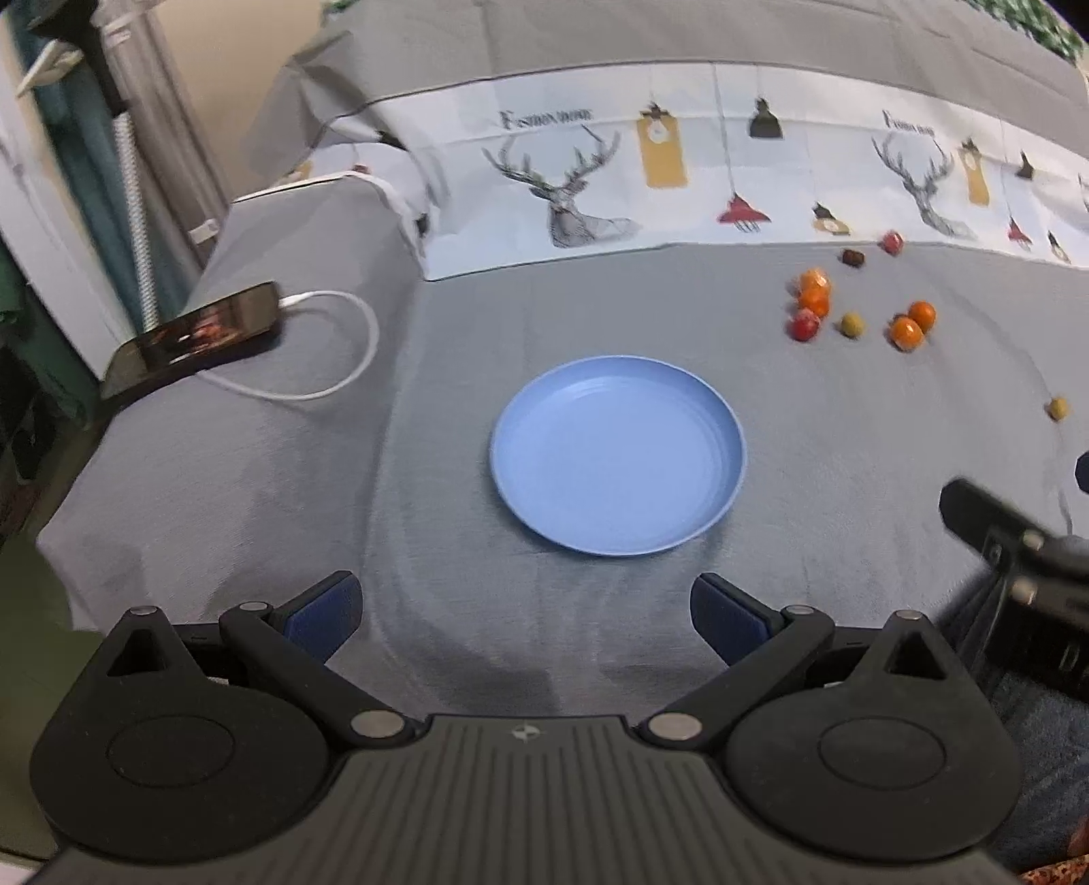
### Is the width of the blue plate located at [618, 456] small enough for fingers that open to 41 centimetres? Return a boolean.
true

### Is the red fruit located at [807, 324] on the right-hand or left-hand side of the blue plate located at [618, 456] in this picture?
right

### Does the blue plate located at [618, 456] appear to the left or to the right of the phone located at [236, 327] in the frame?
right

